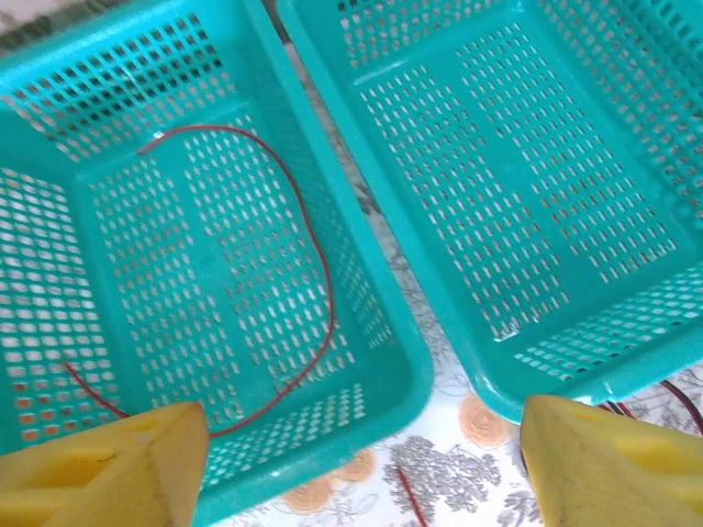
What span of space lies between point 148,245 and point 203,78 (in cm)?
15.7

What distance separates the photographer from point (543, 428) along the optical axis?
83mm

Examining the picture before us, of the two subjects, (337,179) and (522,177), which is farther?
(522,177)

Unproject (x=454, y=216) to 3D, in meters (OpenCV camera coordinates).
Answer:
(0.084, -0.040, 0.365)

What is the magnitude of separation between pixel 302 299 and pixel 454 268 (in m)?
0.129

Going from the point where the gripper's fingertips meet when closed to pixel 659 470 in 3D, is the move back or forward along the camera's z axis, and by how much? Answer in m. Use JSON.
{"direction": "back", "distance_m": 0.023}

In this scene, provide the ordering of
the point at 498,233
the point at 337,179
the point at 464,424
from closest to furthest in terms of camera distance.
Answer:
the point at 337,179, the point at 464,424, the point at 498,233

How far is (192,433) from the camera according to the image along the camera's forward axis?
0.287 feet

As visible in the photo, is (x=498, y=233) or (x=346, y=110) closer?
(x=346, y=110)

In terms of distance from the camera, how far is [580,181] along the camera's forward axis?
364mm

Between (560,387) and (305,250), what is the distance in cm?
22.1

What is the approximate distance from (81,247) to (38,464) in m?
0.369

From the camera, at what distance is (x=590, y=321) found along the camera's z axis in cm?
32.4

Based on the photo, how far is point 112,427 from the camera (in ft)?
0.260

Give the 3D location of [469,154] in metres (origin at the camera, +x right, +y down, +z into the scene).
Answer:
(0.101, -0.097, 0.378)

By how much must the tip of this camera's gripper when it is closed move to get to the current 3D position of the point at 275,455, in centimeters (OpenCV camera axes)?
(-4.9, 7.8, 15.7)

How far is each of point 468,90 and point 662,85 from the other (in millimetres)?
150

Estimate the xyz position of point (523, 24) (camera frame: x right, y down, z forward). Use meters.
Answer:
(0.160, -0.228, 0.403)

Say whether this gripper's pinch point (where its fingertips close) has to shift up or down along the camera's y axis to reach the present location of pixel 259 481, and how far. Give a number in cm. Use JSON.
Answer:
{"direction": "down", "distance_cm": 8.4}

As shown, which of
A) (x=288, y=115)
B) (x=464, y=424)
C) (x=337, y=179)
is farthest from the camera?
(x=464, y=424)

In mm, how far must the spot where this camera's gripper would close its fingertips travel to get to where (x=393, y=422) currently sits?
151

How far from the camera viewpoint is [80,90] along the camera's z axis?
347 mm

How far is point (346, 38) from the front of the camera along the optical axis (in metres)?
0.368

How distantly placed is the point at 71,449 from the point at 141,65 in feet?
1.191

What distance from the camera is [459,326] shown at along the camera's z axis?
0.242 m

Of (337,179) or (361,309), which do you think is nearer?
(337,179)

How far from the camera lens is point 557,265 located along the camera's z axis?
1.144 feet
